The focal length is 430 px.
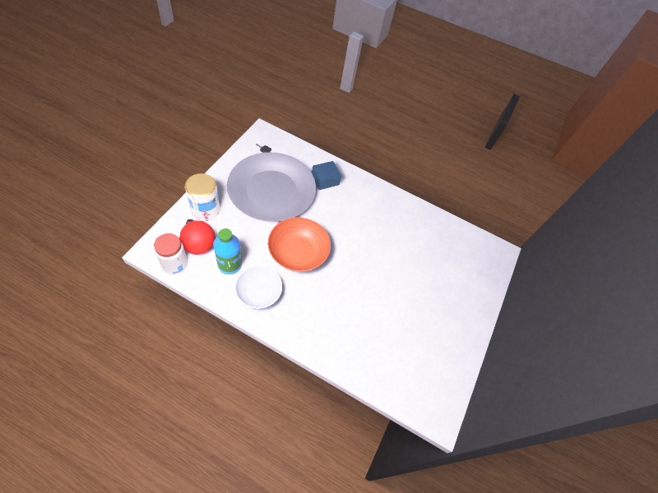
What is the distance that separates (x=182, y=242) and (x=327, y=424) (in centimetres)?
109.3

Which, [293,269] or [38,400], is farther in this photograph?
[38,400]

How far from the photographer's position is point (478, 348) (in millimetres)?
1022

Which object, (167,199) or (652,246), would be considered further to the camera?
(167,199)

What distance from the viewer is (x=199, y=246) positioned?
1004 millimetres

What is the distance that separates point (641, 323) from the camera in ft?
1.672

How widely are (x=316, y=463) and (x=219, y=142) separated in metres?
1.747

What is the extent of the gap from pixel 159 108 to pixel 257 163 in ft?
5.393

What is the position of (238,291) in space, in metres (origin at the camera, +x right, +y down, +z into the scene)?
(-0.212, 0.105, 0.994)

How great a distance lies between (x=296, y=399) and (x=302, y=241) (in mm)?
932

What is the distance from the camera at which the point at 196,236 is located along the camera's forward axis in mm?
997

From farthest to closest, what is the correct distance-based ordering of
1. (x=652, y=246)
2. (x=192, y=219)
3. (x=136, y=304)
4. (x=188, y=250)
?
(x=136, y=304)
(x=192, y=219)
(x=188, y=250)
(x=652, y=246)

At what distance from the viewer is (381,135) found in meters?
2.647

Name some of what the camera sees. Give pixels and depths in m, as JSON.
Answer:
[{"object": "plate", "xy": [271, 186], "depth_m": 1.189}, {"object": "bottle", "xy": [228, 252], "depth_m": 0.954}, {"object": "bowl", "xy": [258, 287], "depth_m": 1.027}, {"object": "box", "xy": [326, 175], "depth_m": 1.187}]

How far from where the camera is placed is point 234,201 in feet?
3.692

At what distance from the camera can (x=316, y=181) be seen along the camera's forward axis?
1211 millimetres

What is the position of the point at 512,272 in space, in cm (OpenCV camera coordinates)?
(49.4, 7.0, 114.9)

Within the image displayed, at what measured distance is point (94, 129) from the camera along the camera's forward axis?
2382 mm
